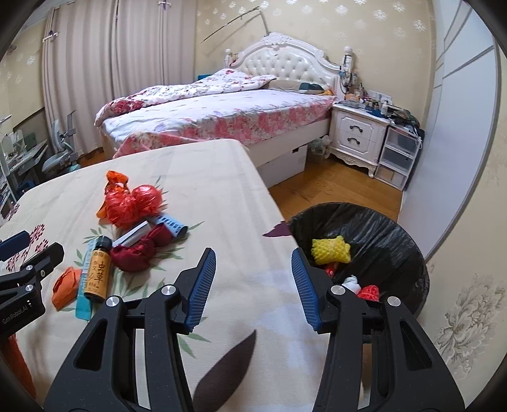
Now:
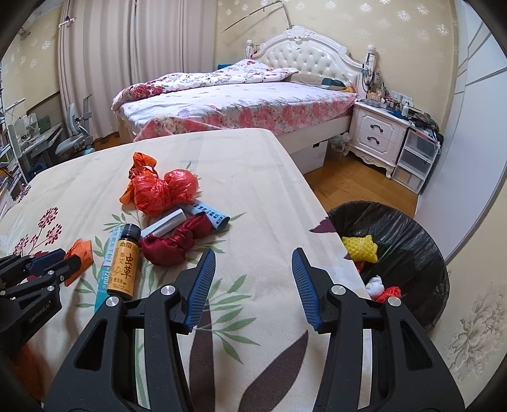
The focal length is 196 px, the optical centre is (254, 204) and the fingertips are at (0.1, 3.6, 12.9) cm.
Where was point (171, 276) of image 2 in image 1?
[138, 280]
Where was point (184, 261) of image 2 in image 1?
[148, 267]
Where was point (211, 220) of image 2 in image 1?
[171, 230]
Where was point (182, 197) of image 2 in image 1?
[146, 210]
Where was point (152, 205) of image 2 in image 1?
[121, 218]
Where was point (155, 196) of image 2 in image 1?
[124, 210]
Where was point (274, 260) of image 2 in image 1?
[226, 264]
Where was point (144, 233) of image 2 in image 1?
[115, 244]
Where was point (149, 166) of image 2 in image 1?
[121, 183]
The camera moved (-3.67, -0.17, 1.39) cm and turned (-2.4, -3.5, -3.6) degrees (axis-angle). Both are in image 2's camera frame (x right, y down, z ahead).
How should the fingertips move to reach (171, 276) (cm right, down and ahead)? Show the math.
Same point in image 1: (138, 280)
Lens distortion: too large to triangulate
Depth by eye ~ 15.3 cm
Right of the camera ~ -7.3 cm
Down from the camera ~ 6.4 cm
From the fingertips = (right, down, depth) - fingertips = (-7.3, 6.4, 15.3) - (0.1, 3.6, 12.9) = (-7.4, 2.8, 2.4) cm
Would closing now pinch that exact spot? no
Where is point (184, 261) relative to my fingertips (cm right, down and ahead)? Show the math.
Same point in image 1: (148, 267)
Lens distortion: too large to triangulate
Depth by eye ~ 16.3 cm
Right of the camera ~ -6.3 cm
Down from the camera ~ 5.1 cm
From the fingertips = (right, down, depth) - fingertips = (-6.3, 5.1, 16.3) - (0.1, 3.6, 12.9) = (-6.4, 1.5, 3.4) cm
Would closing now pinch that exact spot? no
